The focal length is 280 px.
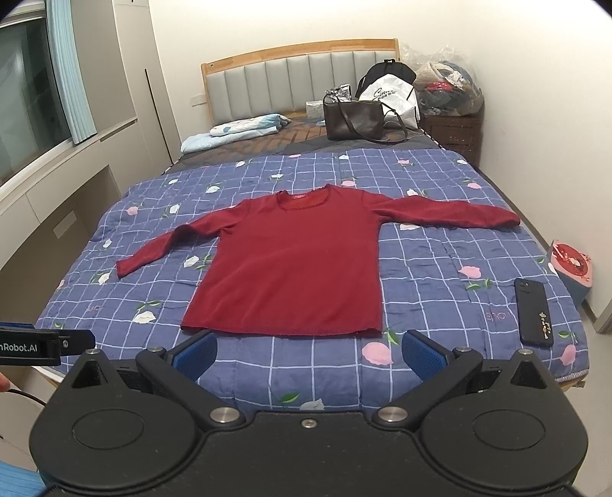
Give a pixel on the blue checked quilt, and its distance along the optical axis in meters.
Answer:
(439, 268), 0.568 meters

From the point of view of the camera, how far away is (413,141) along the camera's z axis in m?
1.25

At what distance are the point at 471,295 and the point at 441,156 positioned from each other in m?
0.72

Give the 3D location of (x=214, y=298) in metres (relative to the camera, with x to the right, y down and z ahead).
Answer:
(-0.197, 0.073, 0.564)

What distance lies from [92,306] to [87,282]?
0.460 ft

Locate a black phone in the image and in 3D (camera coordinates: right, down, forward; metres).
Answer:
[533, 311], at (0.434, 0.094, 0.422)

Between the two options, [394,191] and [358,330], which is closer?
[358,330]

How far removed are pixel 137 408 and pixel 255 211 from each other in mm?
813

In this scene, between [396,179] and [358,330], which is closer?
[358,330]

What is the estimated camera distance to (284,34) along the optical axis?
5.528 feet

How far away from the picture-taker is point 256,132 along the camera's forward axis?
1.58m

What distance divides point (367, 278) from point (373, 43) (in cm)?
194.6

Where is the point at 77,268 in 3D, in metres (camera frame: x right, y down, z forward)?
(-0.803, 0.019, 0.750)

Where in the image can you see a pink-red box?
(573, 268)

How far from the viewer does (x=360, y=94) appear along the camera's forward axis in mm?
1613

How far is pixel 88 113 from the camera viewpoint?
59.98 inches

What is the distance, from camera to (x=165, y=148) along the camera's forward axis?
6.829ft

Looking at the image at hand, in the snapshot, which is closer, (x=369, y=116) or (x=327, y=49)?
(x=369, y=116)

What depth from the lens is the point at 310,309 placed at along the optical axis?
51.6 centimetres

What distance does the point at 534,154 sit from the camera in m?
1.25
